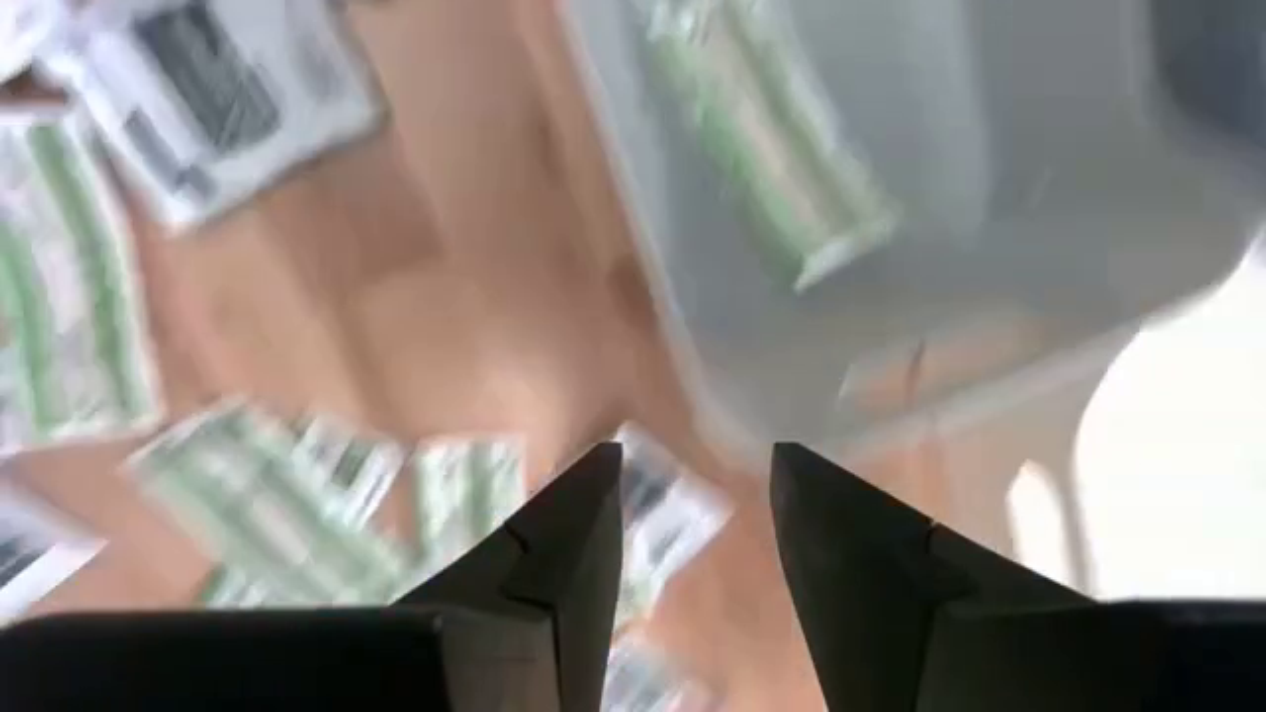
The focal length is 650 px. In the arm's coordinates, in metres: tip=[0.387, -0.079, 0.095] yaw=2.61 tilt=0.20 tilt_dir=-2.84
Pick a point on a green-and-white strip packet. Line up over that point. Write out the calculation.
Green-and-white strip packet: at (76, 378)
Going straight down, the gripper lands at: (632, 351)
Gap right in the picture ≈ -0.158 m
Gap up in the picture ≈ -0.002 m
Picture right, in the arm's axes = (cos(yaw), sin(yaw)) = (cos(2.61), sin(2.61)) = (-0.862, 0.507)
Picture up, in the arm's axes = (-sin(yaw), cos(yaw)) = (-0.507, -0.862)
Move = gap right · picture right + gap up · picture up = -0.158 · (-0.862, 0.507) + (-0.002) · (-0.507, -0.862) = (0.137, -0.078) m
Target = tip + move = (0.387, -0.079) + (0.137, -0.078) = (0.524, -0.157) m
Distance to move = √(0.137² + (-0.078)²) = 0.158 m
Lined up already (within 0.02 m)? 0.158 ≥ 0.02, so no
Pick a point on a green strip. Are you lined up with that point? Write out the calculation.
Green strip: at (99, 258)
Going straight down, the gripper lands at: (632, 351)
Gap right in the picture ≈ -0.147 m
Gap up in the picture ≈ 0.031 m
Picture right, in the arm's axes = (cos(yaw), sin(yaw)) = (cos(2.61), sin(2.61)) = (-0.862, 0.507)
Picture up, in the arm's axes = (-sin(yaw), cos(yaw)) = (-0.507, -0.862)
Move = gap right · picture right + gap up · picture up = -0.147 · (-0.862, 0.507) + 0.031 · (-0.507, -0.862) = (0.111, -0.101) m
Target = tip + move = (0.387, -0.079) + (0.111, -0.101) = (0.498, -0.180) m
Distance to move = √(0.111² + (-0.101)²) = 0.150 m
Lined up (within 0.02 m)? 0.150 ≥ 0.02, so no
